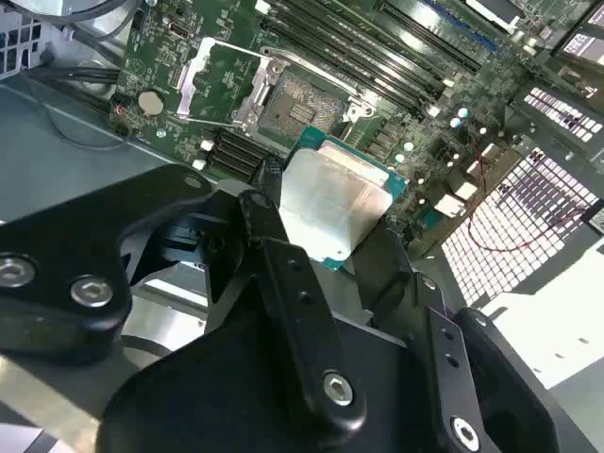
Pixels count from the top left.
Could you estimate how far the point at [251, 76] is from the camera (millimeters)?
294 millimeters.
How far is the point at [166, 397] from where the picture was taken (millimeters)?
55 millimeters.
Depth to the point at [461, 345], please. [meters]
0.090 meters.
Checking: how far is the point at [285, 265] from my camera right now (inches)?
3.3 inches.
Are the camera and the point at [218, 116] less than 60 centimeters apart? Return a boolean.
True
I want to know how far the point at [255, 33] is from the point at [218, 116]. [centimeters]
7.3 centimeters.
